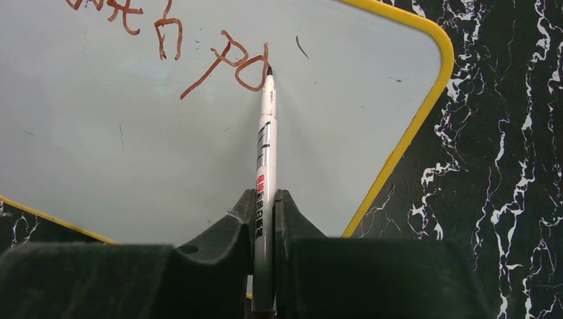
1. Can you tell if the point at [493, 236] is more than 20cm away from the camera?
yes
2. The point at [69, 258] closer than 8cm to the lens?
yes
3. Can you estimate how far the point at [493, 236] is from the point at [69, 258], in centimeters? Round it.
47cm
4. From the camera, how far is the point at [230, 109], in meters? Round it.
0.19m
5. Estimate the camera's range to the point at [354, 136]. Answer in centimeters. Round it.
18cm
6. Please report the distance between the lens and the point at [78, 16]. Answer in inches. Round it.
7in
